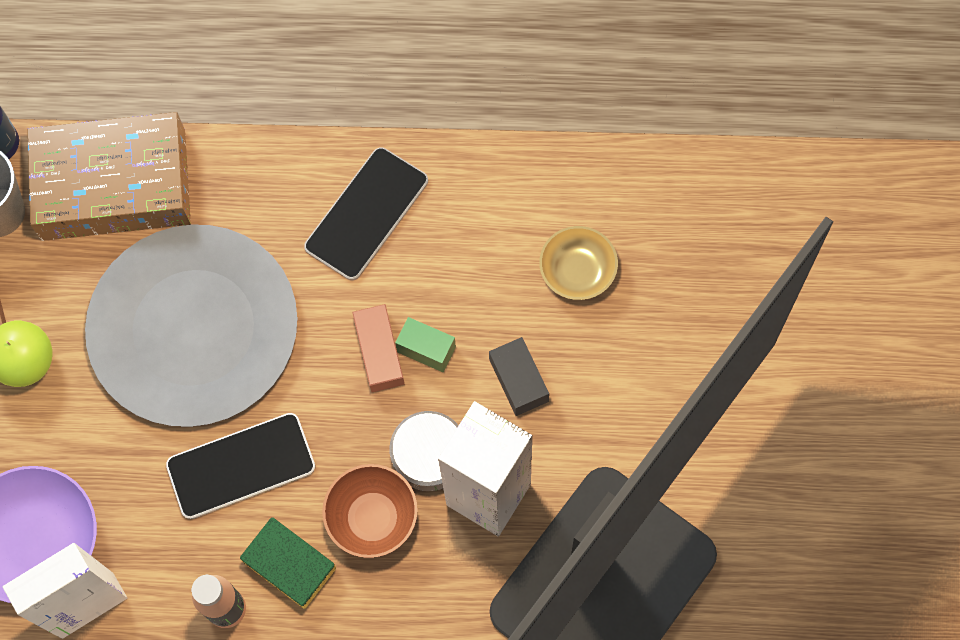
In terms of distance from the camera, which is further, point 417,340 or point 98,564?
point 417,340

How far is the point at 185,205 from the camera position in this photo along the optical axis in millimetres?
1985

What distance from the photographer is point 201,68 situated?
9.850 feet

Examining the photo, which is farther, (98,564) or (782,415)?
(782,415)

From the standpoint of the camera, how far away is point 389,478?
6.195 ft

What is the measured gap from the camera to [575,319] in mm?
1965

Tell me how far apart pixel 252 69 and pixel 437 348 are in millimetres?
1229

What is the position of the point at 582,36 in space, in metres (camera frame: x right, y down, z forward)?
(0.180, -0.497, 3.006)

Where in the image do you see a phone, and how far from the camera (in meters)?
(240, 466), 1.911 meters

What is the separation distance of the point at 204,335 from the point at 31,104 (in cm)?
119.0

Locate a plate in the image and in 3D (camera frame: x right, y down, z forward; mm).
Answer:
[191, 325], at (-331, 6, 1968)

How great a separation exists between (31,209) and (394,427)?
487mm

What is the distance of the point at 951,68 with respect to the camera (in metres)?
2.973

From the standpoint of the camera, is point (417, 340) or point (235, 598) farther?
point (417, 340)

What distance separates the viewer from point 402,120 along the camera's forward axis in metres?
2.963

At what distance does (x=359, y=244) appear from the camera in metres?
1.991

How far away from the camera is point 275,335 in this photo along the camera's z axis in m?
1.954

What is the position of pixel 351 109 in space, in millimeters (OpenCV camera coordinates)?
(-223, -365, 2972)

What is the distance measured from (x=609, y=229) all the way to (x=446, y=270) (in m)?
0.196
